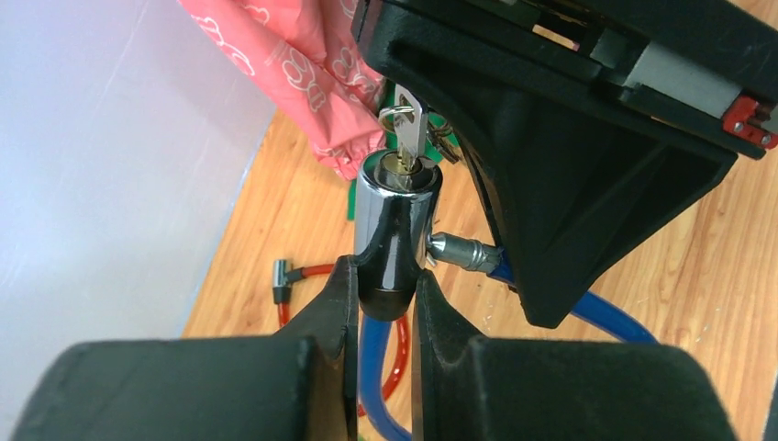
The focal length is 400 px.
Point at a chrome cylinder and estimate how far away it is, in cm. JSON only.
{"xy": [398, 193], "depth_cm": 10.7}
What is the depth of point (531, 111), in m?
0.10
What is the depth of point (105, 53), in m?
0.51
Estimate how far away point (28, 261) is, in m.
0.50
